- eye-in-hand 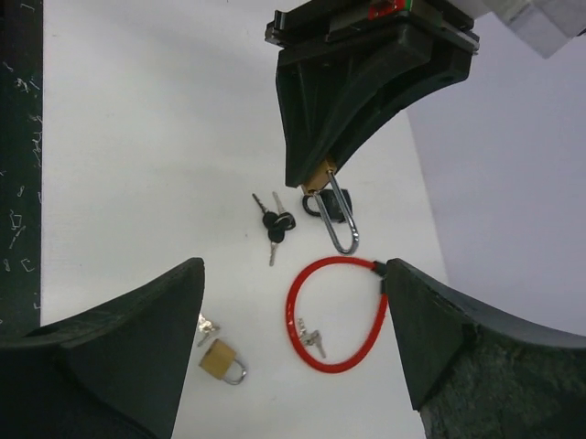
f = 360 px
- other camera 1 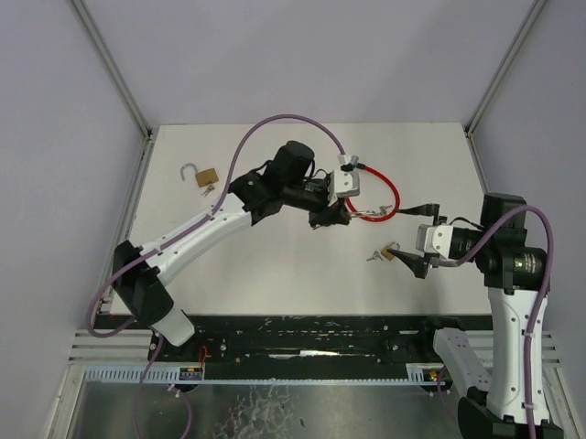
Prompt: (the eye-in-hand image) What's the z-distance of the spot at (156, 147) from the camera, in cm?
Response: 46.2 cm

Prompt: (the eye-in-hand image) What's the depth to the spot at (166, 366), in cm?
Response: 10.7 cm

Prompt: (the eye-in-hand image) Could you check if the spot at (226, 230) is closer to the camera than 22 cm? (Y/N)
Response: N

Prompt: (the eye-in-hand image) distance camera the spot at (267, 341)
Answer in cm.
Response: 47.5 cm

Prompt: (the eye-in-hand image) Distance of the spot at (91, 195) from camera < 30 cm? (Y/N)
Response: N

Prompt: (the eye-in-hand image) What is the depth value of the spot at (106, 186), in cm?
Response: 41.5 cm

